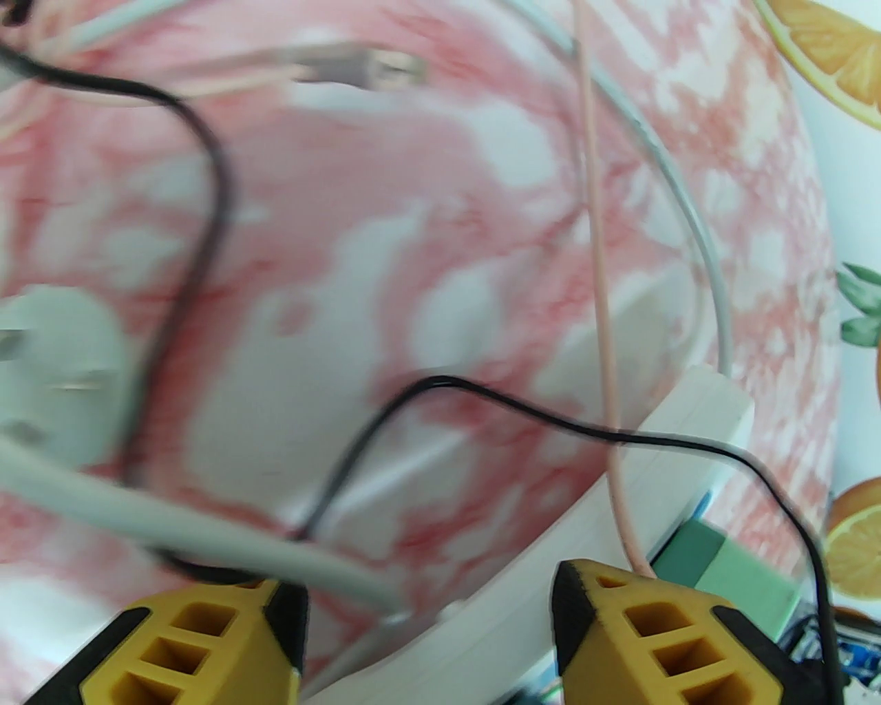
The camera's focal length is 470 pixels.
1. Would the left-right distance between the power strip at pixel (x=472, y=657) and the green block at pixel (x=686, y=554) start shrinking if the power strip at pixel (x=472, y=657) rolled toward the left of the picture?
no
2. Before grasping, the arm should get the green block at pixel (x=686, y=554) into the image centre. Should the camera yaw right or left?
right
